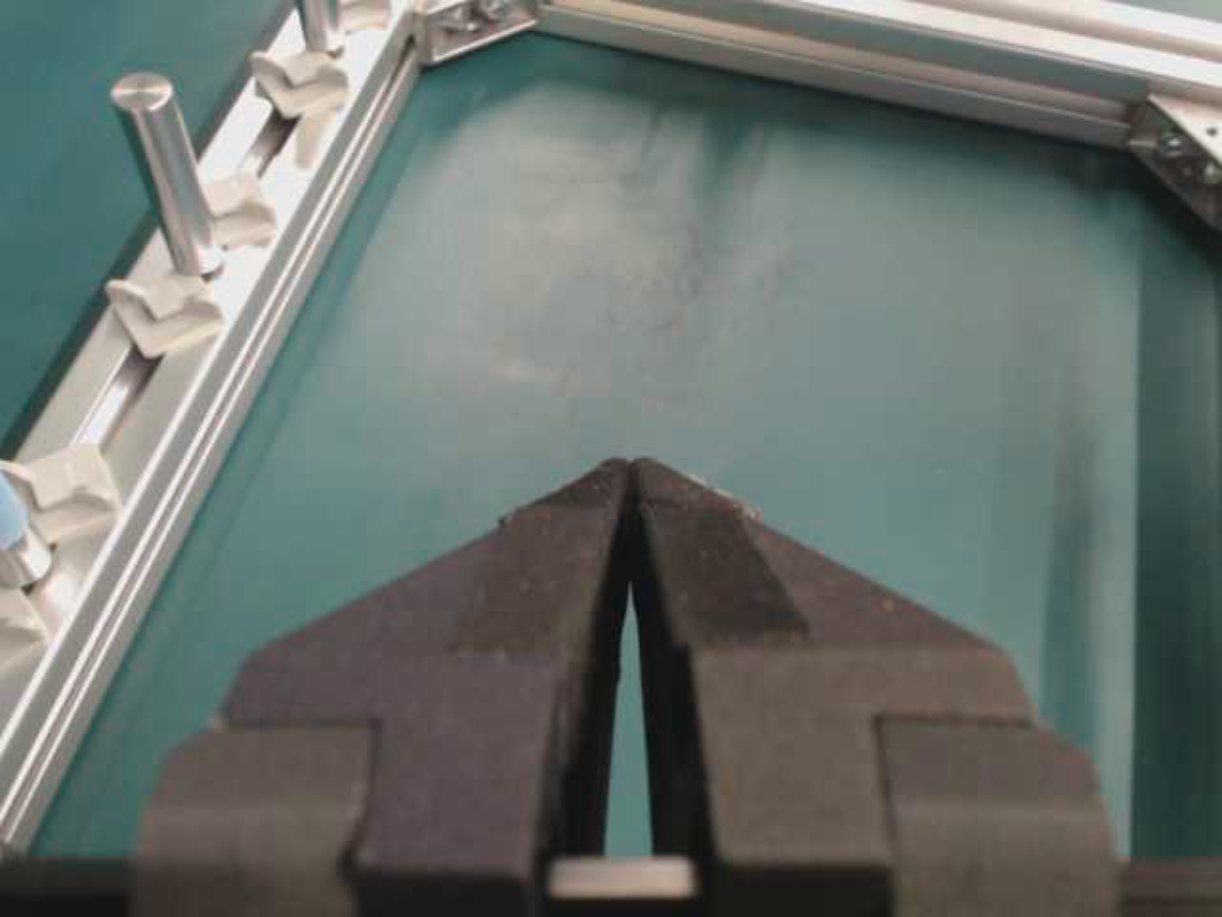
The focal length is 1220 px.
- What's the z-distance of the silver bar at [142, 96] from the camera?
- ~239 millimetres.
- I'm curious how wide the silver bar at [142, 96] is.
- ~11 millimetres.
